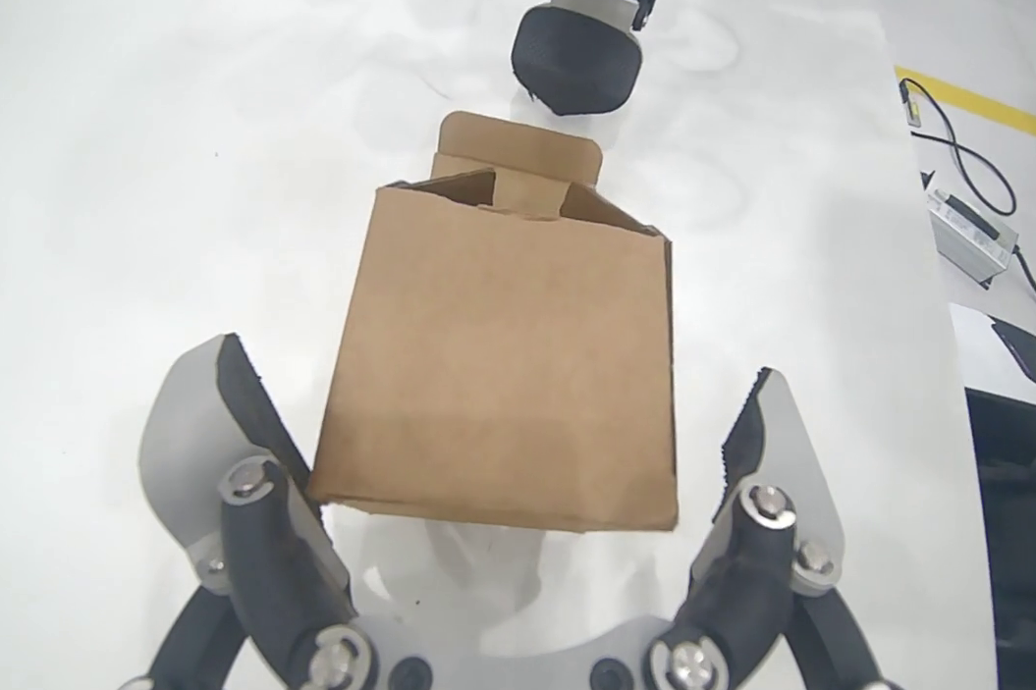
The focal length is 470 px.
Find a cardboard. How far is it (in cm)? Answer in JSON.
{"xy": [504, 373], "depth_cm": 10.9}
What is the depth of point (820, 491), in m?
0.088
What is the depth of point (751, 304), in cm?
23.0
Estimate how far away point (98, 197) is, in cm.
19.6
